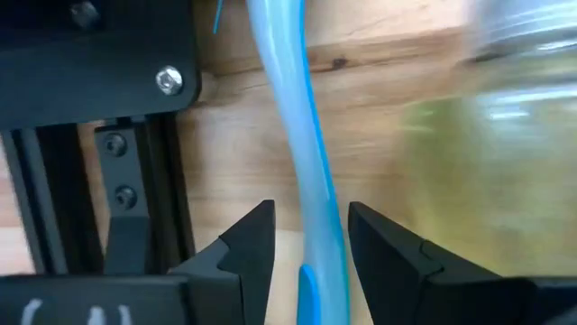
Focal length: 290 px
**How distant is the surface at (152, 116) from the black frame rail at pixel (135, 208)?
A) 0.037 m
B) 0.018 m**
A

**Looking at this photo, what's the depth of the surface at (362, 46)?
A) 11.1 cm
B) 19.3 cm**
A

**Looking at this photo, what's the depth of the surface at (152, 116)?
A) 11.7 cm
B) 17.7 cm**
A

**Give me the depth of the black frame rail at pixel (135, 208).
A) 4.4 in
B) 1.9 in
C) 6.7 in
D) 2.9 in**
A

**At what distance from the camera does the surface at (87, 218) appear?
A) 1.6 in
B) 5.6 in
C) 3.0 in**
B

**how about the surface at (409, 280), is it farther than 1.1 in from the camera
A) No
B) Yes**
B

